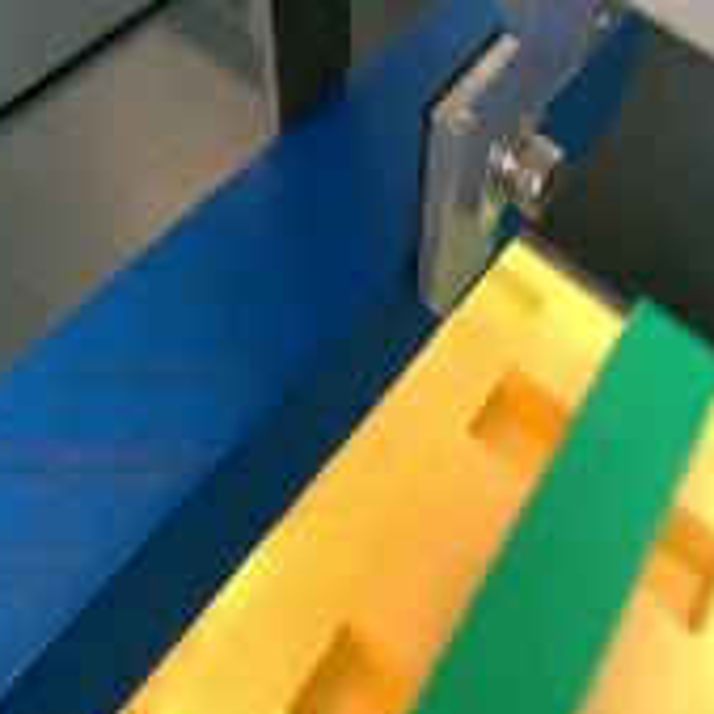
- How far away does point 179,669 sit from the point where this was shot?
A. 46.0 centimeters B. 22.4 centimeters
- B
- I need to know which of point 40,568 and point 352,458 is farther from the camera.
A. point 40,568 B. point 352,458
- B
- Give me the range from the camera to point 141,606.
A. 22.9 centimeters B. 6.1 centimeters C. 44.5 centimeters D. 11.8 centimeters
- D
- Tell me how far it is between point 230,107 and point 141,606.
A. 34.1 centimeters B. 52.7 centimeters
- A
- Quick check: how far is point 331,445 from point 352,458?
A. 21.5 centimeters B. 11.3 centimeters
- B
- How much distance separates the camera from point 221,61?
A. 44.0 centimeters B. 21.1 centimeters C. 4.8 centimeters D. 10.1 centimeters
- A
